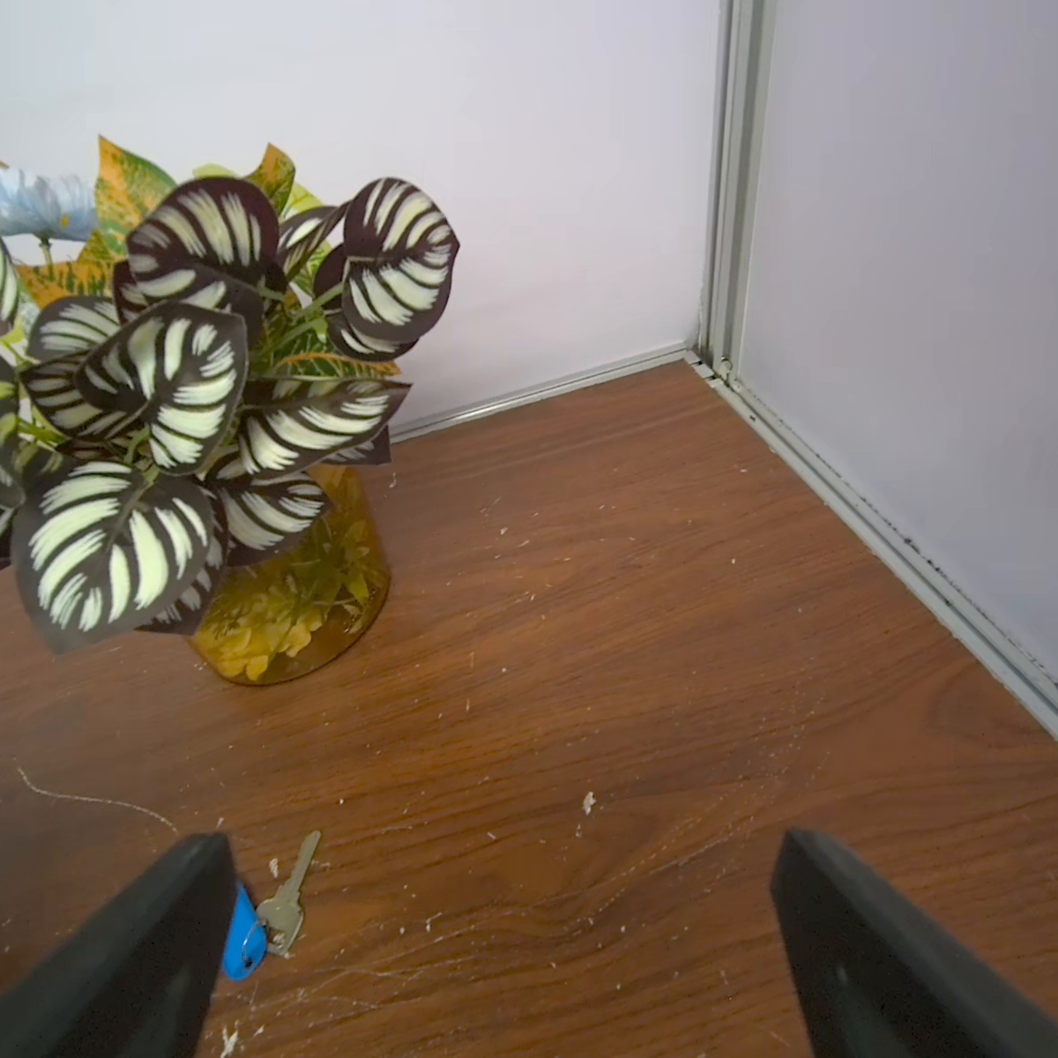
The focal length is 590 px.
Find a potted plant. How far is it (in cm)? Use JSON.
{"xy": [109, 420], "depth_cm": 20.6}
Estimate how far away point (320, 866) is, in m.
0.309
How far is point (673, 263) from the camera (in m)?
0.562
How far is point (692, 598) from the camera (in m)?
0.388
